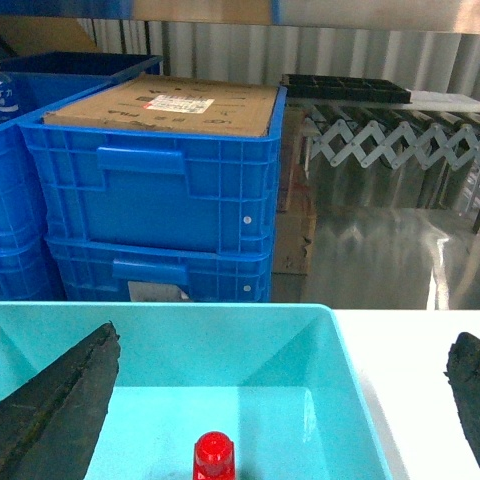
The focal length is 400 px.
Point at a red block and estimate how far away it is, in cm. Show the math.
Position in the image: (214, 456)
Edges: (194, 455), (234, 455)
Apparent size = 234 - 194 = 40 px
Physical size ≈ 2.9 cm
Distance = focal length × physical size / apparent size = 400 × 2.9 / 40 = 29.0 cm
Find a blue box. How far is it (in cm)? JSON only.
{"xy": [301, 365], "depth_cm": 39.1}
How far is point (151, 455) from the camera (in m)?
0.34
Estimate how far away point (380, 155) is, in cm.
143.3
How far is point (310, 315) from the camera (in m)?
0.36
